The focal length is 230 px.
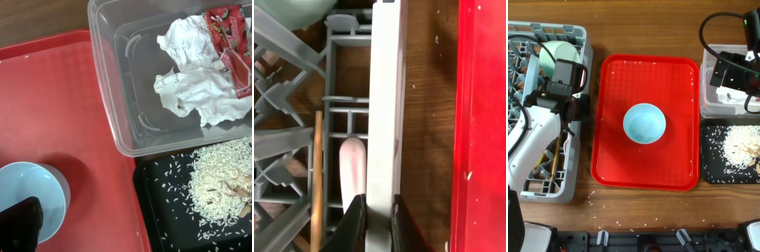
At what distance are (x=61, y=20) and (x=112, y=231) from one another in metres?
0.340

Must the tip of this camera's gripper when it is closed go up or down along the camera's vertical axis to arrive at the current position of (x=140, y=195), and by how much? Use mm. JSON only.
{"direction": "down", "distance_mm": 69}

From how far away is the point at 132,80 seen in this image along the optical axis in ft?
1.139

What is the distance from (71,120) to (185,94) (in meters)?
0.181

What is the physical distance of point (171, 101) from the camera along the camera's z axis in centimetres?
31.4

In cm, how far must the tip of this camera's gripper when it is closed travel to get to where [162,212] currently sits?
27.6

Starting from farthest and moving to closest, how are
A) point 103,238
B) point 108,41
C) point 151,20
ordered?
point 103,238 → point 151,20 → point 108,41

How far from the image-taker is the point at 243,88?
27.6 cm

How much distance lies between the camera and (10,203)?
1.214 feet

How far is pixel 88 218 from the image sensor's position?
1.207ft

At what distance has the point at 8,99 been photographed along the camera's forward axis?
15.06 inches

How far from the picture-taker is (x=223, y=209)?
0.330 meters

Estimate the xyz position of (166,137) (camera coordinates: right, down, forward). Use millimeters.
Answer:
(60, 17, 328)

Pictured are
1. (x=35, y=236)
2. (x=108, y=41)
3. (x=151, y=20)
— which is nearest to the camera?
(x=35, y=236)

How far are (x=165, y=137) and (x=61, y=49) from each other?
21.0 cm

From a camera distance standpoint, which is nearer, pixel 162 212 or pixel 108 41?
pixel 108 41

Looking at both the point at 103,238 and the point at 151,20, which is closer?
the point at 151,20

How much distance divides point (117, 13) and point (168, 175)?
24.0cm

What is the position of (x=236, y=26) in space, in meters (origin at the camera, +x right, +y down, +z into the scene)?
(0.153, -0.137, 0.297)

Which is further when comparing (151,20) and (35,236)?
(151,20)

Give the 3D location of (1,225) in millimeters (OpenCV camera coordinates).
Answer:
(-38, 31, 75)

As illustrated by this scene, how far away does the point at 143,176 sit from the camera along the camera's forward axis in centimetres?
34.9

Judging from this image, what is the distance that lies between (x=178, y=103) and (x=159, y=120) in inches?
1.72

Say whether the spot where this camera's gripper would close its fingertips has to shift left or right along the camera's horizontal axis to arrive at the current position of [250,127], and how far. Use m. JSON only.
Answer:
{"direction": "right", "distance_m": 0.131}

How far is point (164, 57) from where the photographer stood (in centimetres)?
33.6

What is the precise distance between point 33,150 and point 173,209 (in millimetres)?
239

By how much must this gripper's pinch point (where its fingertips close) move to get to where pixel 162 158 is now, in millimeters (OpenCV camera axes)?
(46, 15, 250)
